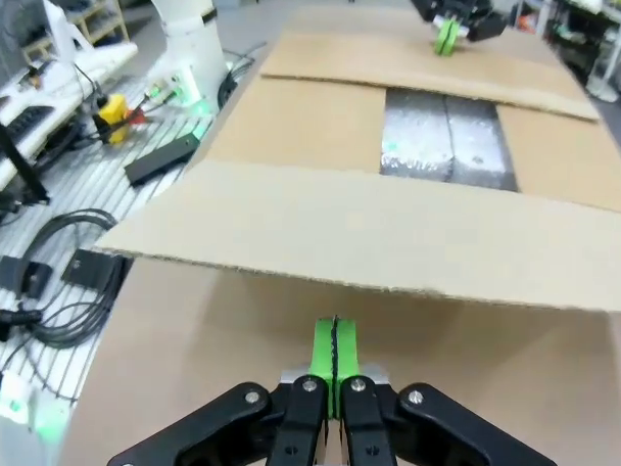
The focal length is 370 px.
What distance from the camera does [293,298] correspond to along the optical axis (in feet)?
0.976

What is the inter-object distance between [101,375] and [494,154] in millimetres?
378

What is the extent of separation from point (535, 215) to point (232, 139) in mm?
214

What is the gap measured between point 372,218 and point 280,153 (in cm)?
10.7

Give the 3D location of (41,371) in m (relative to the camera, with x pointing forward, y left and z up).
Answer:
(0.398, 0.381, -0.193)

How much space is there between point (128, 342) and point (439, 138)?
0.320 metres

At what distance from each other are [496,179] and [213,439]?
10.67 inches

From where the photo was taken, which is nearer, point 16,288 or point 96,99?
point 16,288

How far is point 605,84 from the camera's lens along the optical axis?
213.2 cm

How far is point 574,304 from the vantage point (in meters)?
0.116

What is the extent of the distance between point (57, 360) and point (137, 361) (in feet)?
0.880

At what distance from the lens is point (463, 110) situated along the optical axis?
32.9cm

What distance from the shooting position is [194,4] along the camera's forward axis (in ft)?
1.953

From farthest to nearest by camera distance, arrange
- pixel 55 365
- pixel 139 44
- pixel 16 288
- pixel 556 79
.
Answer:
pixel 139 44 → pixel 16 288 → pixel 55 365 → pixel 556 79

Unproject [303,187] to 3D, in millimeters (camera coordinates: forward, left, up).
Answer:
(207, 4, 25)

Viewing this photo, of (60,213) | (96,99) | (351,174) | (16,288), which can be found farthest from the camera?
(96,99)

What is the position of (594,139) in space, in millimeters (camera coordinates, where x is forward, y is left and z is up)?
(260, -259, 87)

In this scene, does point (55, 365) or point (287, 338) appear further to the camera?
point (55, 365)

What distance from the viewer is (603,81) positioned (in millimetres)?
2124

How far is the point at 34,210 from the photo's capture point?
0.601 m

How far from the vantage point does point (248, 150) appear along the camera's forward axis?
0.259 meters

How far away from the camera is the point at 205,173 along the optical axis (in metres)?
0.225

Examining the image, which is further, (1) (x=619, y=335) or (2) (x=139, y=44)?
(2) (x=139, y=44)
